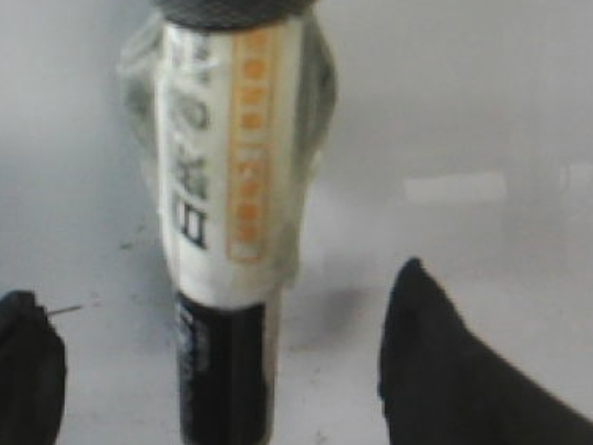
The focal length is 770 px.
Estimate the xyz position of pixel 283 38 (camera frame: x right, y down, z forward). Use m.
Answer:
(-0.001, -0.018, 0.076)

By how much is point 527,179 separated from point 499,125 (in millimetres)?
12

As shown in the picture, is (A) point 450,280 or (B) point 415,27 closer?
(B) point 415,27

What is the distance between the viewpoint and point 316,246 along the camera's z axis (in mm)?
135

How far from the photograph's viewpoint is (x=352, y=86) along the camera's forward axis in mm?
116

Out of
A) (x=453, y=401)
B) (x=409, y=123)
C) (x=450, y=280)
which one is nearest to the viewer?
(x=453, y=401)

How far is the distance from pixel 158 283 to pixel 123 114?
3.5cm

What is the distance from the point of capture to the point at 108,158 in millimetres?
119

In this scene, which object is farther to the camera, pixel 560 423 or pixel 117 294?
pixel 117 294

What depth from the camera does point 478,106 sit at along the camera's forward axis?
0.120 meters

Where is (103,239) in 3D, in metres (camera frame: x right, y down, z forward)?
(-0.033, 0.003, 0.129)

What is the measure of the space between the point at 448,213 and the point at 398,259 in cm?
1.2

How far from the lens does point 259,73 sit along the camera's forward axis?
0.078 metres

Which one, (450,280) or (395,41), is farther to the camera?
(450,280)

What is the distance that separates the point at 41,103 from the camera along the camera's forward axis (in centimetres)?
11.2

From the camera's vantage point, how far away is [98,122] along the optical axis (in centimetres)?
11.5

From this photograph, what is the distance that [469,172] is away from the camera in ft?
0.420

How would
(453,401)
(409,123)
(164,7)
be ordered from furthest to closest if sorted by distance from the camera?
1. (409,123)
2. (453,401)
3. (164,7)

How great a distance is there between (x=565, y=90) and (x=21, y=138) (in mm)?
83

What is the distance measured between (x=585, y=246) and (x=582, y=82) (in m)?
0.033

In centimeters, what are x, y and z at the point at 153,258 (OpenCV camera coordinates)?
(-2.5, 0.6, 13.3)

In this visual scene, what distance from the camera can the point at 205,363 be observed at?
0.110 metres

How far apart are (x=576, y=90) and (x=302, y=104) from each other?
0.054 m
